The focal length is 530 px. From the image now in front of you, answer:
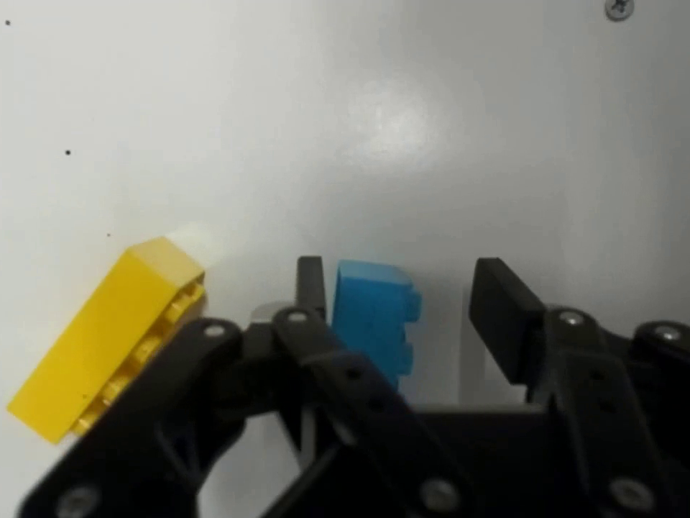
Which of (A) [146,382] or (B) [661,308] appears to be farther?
(B) [661,308]

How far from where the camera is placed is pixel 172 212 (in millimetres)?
174

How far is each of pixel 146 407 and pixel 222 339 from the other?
0.025 metres

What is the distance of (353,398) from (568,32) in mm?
138

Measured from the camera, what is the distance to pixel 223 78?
0.550 feet

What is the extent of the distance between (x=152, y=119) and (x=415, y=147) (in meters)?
0.086

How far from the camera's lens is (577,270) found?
6.99 inches

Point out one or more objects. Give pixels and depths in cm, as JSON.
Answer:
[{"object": "blue block", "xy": [369, 317], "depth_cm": 14.6}, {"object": "yellow block", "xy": [103, 348], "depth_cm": 14.8}]

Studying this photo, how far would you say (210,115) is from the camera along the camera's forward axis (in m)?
0.169

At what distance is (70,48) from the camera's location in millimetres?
166

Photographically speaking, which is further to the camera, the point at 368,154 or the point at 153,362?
the point at 368,154

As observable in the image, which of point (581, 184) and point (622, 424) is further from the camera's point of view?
point (581, 184)

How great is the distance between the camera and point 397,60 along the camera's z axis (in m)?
0.168

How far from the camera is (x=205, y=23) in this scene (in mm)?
165

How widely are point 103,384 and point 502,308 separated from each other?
11.6cm

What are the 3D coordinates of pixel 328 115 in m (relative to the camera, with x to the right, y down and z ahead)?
(-0.005, -0.046, 0.170)

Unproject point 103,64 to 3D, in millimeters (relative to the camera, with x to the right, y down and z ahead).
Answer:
(-79, -63, 167)

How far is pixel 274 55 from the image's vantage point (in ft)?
0.548
